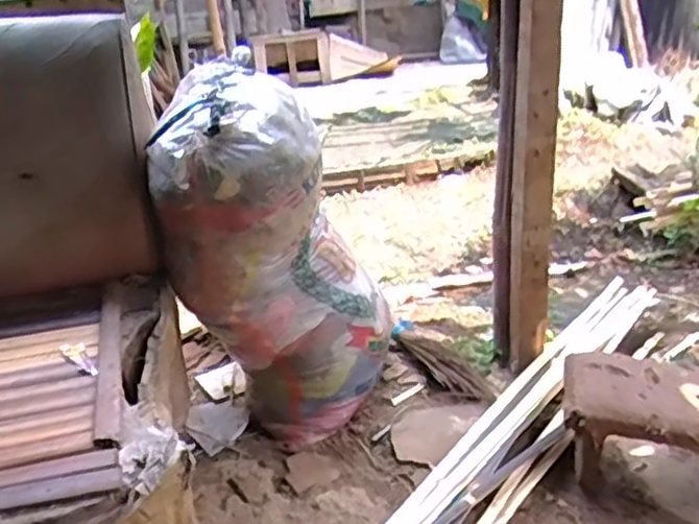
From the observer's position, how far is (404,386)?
1507 mm

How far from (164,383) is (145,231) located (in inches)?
11.60

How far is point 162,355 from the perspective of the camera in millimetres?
1063

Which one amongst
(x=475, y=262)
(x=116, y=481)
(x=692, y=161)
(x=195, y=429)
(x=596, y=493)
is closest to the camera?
(x=116, y=481)

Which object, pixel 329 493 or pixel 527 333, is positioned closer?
pixel 329 493

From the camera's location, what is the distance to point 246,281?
121.0 centimetres

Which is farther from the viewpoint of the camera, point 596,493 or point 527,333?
point 527,333

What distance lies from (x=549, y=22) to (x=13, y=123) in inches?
35.98

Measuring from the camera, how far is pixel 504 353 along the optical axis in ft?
5.15

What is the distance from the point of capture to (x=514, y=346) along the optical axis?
1535mm

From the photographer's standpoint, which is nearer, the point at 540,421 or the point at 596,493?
the point at 596,493

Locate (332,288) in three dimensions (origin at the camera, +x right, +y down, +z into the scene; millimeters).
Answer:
(-32, 49, 1325)

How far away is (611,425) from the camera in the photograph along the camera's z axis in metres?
1.13

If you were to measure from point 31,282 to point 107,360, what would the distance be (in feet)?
0.98

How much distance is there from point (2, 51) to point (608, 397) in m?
1.08

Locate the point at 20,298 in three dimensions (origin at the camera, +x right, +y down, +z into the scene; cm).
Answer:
(-53.1, 5.8, 116.1)

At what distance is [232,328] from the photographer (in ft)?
4.15

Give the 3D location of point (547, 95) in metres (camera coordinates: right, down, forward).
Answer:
(0.361, -0.304, 1.313)

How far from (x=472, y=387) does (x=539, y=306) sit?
0.725 feet

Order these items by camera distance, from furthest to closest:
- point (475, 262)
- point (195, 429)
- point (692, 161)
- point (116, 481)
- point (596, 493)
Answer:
point (475, 262), point (692, 161), point (195, 429), point (596, 493), point (116, 481)

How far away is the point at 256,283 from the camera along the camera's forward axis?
1226 millimetres

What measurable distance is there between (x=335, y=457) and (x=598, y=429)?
0.46m

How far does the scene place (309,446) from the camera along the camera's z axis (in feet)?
4.34
